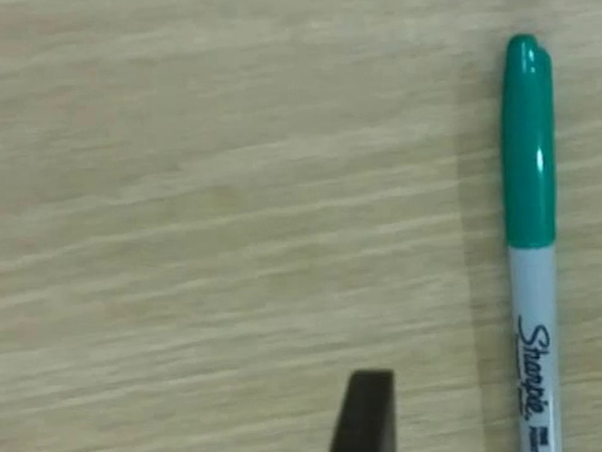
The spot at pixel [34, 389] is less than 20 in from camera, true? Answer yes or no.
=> Yes
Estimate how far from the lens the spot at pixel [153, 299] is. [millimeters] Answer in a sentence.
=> The spot at pixel [153, 299] sits 248 mm from the camera.
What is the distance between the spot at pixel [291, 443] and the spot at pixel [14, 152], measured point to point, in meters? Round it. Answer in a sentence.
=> distance from the spot at pixel [291, 443] to the spot at pixel [14, 152] is roughly 0.10 m
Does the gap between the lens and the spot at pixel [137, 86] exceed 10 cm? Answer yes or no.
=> Yes
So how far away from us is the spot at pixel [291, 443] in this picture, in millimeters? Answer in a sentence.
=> From the viewpoint of this photo, the spot at pixel [291, 443] is 253 mm away.
